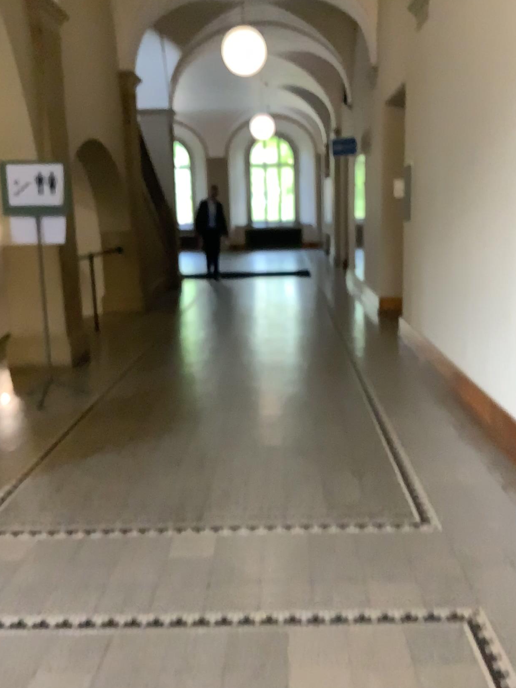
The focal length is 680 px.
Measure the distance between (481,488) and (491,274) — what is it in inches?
52.3

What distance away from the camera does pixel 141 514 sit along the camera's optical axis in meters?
3.41

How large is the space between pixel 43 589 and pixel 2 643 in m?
0.35

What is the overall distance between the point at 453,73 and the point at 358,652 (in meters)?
4.10

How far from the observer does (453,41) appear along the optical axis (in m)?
4.89

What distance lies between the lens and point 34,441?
4512 mm

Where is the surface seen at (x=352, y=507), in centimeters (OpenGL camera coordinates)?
(47, -82, -343)

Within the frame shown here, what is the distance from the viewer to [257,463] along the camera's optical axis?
13.3 feet

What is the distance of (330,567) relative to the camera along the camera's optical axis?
2.85m

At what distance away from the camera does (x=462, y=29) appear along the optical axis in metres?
4.64

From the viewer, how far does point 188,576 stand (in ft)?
9.17

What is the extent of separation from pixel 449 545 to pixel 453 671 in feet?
2.90

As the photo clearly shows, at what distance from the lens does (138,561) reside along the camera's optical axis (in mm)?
2936

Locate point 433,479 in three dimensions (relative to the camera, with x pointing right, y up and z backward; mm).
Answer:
(972, -748, -3775)

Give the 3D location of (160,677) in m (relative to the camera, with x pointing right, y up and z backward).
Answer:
(-0.31, -1.06, -2.19)

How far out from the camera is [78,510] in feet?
11.4
